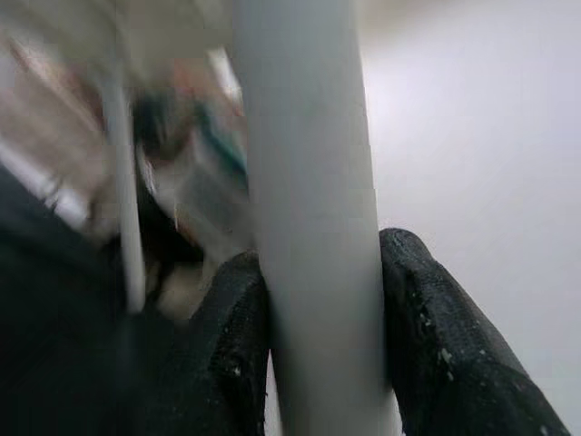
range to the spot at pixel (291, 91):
0.075 m
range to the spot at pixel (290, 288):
0.078 m
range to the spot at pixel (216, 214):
0.963 m
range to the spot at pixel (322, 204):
0.075 m
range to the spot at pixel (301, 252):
0.076 m
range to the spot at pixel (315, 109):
0.074 m
